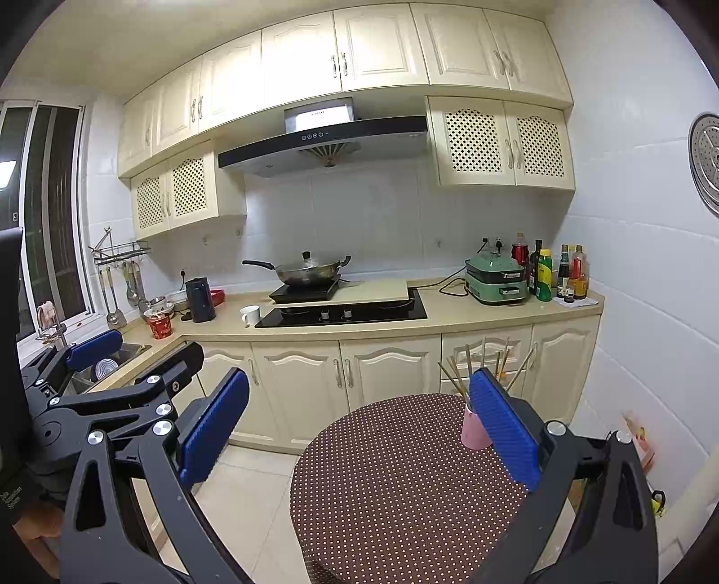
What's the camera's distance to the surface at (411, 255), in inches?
Approximately 59.7 in.
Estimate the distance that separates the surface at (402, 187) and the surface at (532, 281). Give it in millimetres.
Approximately 839 mm.
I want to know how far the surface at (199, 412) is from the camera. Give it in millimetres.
Approximately 82 mm.
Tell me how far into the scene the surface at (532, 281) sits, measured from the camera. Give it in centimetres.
Approximately 116.8 cm.
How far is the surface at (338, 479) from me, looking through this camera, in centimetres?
Approximately 48.6 cm.
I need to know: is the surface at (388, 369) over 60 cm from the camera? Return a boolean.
True
